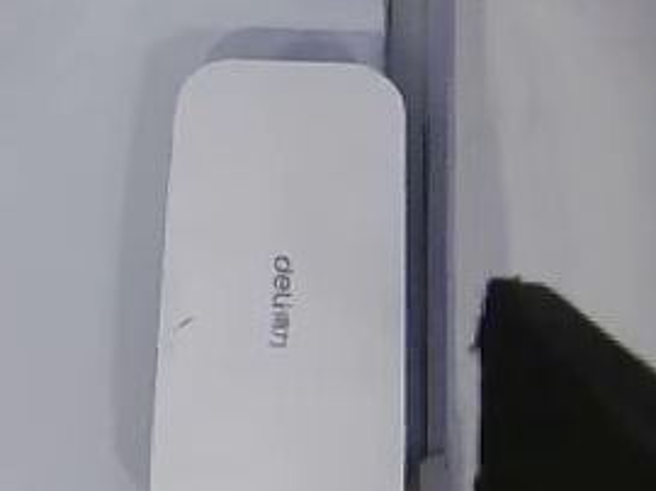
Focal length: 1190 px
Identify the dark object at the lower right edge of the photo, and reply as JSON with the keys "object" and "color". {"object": "part of the gripper", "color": "black"}
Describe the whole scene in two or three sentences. A white block with rounded corners and a "deli" label lies on a smooth, pale surface, with its lower end cut off by the bottom of the photo. A grey rail-like strip runs vertically along its right side, with another pale surface beyond it. A black, blurry part of the gripper reaches in from the lower right.
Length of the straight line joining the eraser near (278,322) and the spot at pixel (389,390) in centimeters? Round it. 3 cm
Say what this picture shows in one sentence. A white, rounded rectangular object with "deli" printed on it, which looks like a whiteboard eraser, rests on a pale surface beside a grey rail, with a black gripper part at the right.
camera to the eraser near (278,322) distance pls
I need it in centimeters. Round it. 31 cm
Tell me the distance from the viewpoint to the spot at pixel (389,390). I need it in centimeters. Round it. 31 cm
